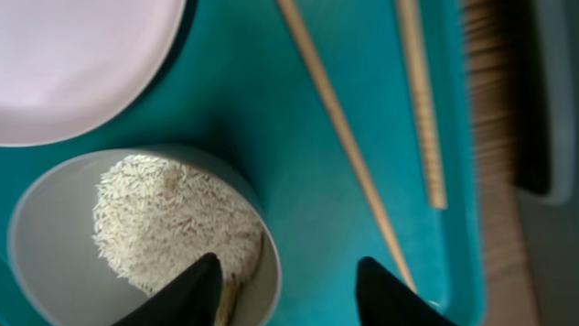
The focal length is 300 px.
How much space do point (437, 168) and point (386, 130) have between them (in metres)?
0.037

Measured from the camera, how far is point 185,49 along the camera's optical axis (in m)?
0.146

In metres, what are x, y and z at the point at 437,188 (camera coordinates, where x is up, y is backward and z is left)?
(-0.014, -0.169, -0.085)

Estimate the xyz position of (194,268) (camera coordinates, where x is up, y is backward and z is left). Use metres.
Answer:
(-0.029, -0.081, 0.026)

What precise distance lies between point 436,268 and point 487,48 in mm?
136

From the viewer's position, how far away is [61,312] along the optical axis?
14.5 centimetres

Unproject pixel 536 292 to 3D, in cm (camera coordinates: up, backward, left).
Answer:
(-8.7, -19.7, -16.6)

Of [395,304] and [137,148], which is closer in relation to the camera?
[395,304]

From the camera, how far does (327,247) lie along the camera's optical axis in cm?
18.8

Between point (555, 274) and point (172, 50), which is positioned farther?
point (555, 274)

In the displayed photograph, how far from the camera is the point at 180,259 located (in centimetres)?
17.3

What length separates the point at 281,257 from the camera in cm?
19.2

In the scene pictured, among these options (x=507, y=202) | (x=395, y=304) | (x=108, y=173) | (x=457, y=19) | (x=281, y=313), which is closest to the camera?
(x=395, y=304)

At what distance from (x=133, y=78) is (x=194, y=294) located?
0.384ft

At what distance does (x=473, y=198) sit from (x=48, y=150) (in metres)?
0.237

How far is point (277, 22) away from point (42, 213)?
13.9cm

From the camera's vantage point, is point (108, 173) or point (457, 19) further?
point (108, 173)

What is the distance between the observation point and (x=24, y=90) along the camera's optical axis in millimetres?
148

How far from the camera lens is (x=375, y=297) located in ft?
0.252

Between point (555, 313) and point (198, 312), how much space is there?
0.226 metres

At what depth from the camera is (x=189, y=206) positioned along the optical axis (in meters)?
0.164

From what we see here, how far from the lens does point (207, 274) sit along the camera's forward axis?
80 mm

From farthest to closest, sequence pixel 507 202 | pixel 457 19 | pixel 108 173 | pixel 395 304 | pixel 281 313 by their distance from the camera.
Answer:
1. pixel 281 313
2. pixel 507 202
3. pixel 108 173
4. pixel 457 19
5. pixel 395 304
